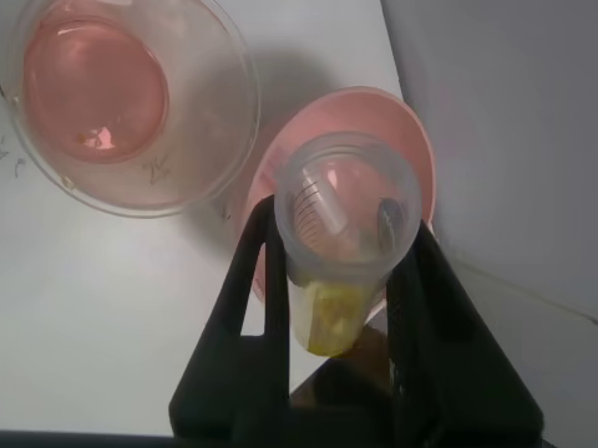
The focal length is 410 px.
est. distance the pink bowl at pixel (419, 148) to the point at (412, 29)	98 mm
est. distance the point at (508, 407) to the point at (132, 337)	246 mm
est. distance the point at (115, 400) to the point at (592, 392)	421 mm
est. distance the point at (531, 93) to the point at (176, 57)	221 mm
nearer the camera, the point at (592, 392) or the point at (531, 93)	The point at (531, 93)
